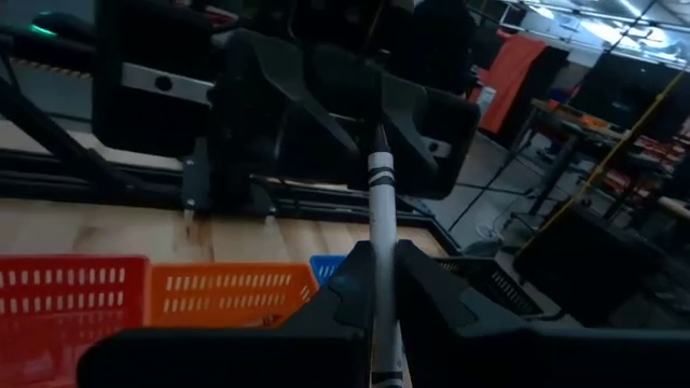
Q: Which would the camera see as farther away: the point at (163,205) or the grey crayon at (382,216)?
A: The point at (163,205)
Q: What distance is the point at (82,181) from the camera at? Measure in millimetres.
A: ~414 millimetres
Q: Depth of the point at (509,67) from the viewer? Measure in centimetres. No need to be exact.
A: ~452 centimetres
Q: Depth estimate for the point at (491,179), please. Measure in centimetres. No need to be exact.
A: ~378 centimetres
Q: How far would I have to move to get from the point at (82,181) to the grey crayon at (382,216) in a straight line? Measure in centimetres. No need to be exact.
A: ~45 centimetres
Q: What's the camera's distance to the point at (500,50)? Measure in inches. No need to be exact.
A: ~173 inches
